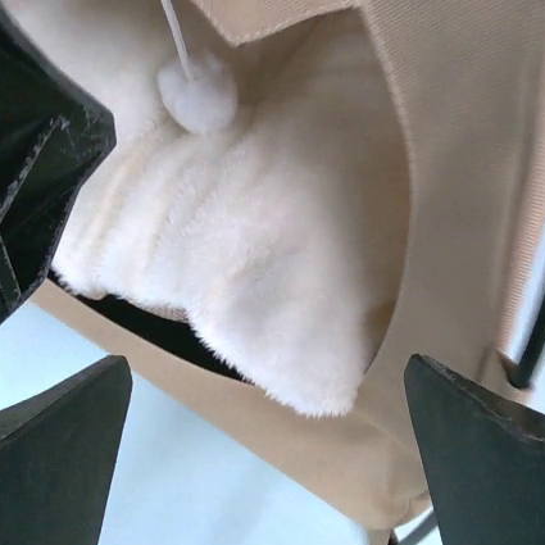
The left/right displacement of the white pom-pom relative to the tool tip is 1.3 in to the left.
Measured along the approach axis, the fingertips are short of the tan fabric seen at 489,76 by 1.1 in.
The gripper's remaining advance to be level with the white pom-pom is 6.0 in.
